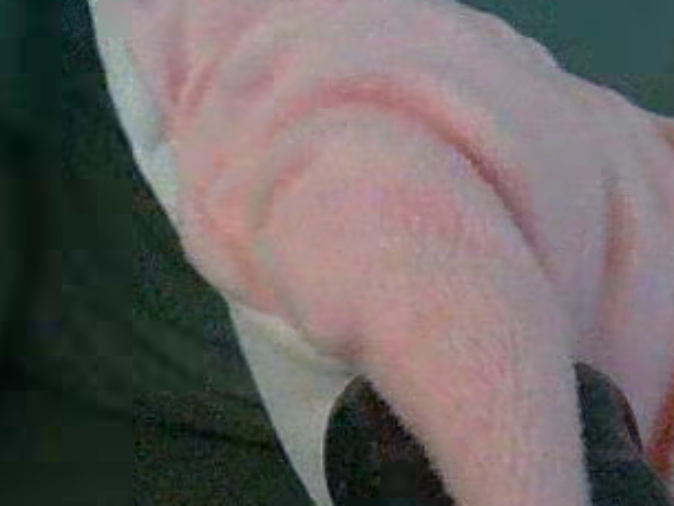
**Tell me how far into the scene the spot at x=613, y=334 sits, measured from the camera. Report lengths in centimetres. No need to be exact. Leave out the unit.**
11

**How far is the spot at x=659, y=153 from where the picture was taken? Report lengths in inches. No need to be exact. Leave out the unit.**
5

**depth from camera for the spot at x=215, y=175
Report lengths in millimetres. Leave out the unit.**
108

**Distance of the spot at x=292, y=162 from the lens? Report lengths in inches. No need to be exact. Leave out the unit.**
4

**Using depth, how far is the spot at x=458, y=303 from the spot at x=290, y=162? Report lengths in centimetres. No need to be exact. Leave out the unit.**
3

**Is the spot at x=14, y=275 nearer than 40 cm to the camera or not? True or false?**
false

